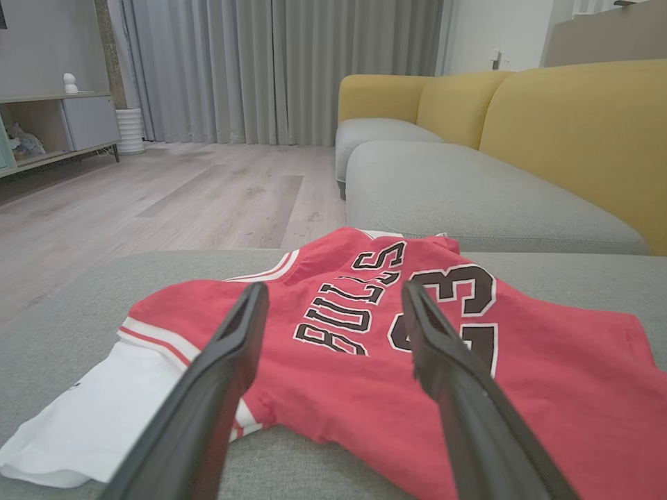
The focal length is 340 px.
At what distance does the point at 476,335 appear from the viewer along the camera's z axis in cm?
25.1

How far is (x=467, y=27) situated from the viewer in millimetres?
2569

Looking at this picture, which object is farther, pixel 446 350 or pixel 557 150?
pixel 557 150

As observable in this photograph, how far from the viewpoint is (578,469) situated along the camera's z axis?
16.4 centimetres

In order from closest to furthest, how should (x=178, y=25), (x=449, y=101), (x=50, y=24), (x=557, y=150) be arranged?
(x=557, y=150) → (x=449, y=101) → (x=50, y=24) → (x=178, y=25)

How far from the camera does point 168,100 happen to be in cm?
342.6

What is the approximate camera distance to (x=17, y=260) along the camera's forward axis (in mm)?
1177

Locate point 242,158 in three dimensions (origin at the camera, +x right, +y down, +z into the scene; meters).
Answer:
(-0.756, -0.758, 2.855)

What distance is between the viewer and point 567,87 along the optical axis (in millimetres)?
1029

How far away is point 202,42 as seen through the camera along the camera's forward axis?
3.23m

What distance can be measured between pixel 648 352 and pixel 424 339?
27.2cm

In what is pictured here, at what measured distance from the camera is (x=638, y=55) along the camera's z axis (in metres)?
1.12

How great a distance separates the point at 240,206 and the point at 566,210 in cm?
143.7

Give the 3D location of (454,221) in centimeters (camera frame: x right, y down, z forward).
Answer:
(23.0, -5.3, 65.1)

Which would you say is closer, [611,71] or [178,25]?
[611,71]

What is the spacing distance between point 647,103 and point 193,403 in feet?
3.43

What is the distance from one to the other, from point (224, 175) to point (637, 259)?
7.496 feet

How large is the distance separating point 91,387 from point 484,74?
1.95 m

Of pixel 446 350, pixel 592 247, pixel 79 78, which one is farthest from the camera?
pixel 79 78

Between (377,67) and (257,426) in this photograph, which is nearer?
(257,426)

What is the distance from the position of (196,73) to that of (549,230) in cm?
362.7

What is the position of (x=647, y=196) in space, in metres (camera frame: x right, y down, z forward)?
(0.674, -0.116, 0.709)

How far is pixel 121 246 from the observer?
1.31m
